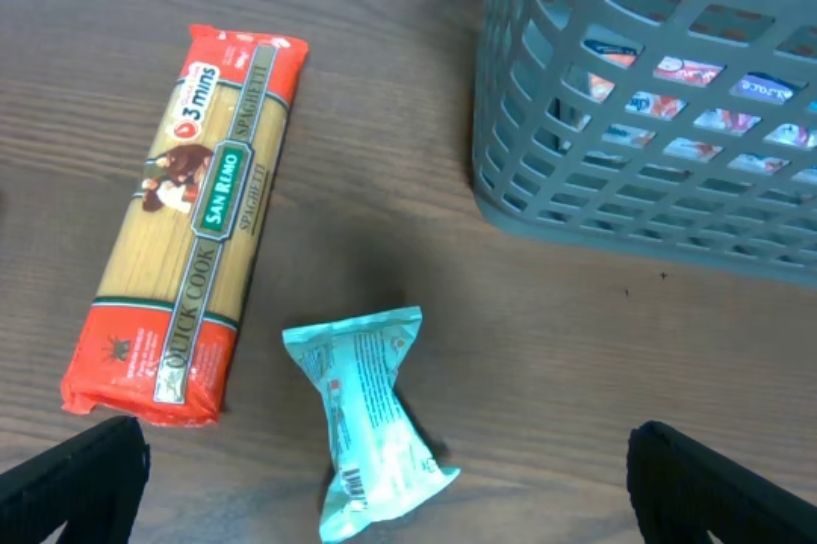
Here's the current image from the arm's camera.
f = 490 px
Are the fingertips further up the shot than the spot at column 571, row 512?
Yes.
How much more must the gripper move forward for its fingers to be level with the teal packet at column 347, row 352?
6.3 inches along the approach axis.
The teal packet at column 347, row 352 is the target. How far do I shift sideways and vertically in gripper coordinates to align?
You'd move 0.9 inches left and 3.6 inches down.
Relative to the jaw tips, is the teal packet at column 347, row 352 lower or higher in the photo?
In the photo, the teal packet at column 347, row 352 appears higher than the jaw tips.
